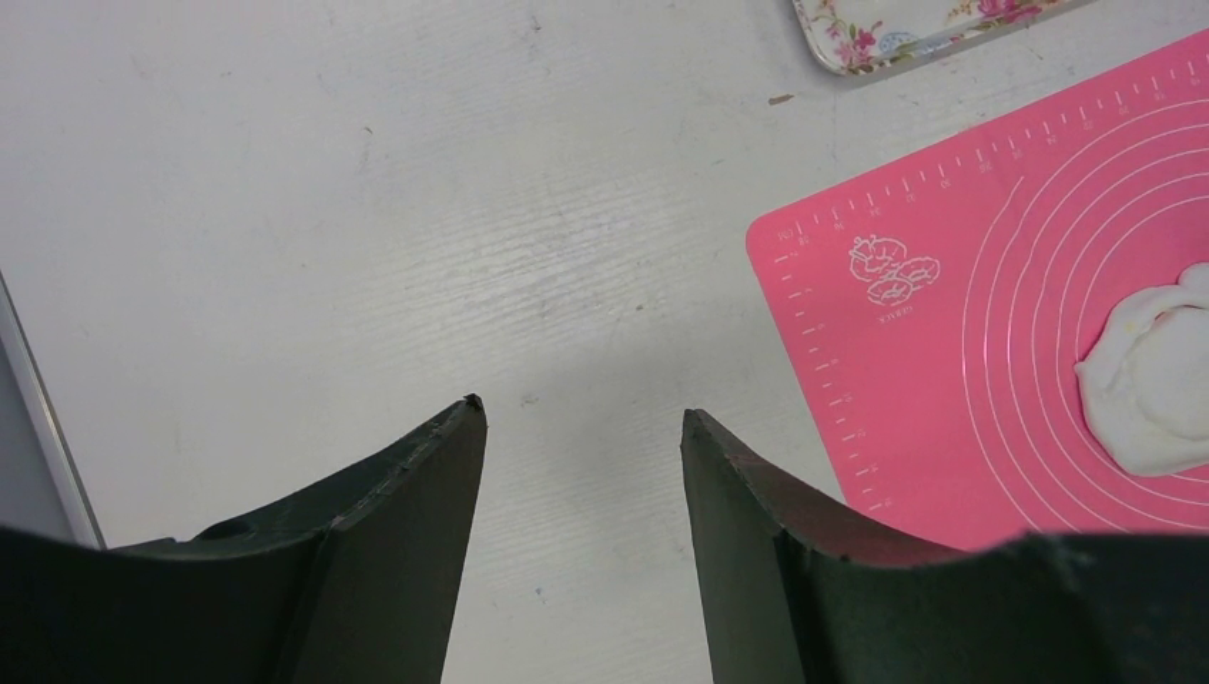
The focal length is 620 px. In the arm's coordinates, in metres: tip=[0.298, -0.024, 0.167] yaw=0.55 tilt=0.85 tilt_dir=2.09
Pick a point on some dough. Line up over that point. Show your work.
Dough: pixel (1144, 369)
Spot straight below the gripper: (584, 373)
Gap right in the picture ~ 0.280 m
Gap up in the picture ~ 0.003 m
Picture right, in the arm's axes = (cos(yaw), sin(yaw)) = (cos(0.55), sin(0.55)) = (0.853, 0.523)
Picture up, in the arm's axes = (-sin(yaw), cos(yaw)) = (-0.523, 0.853)
Move = gap right * picture right + gap up * picture up = 0.280 * (0.853, 0.523) + 0.003 * (-0.523, 0.853) = (0.237, 0.149) m
New position = tip + move = (0.298, -0.024) + (0.237, 0.149) = (0.535, 0.125) m
Distance to move = sqrt(0.237**2 + 0.149**2) = 0.280 m
Already lined up (within 0.02 m)? 0.280 >= 0.02, so no
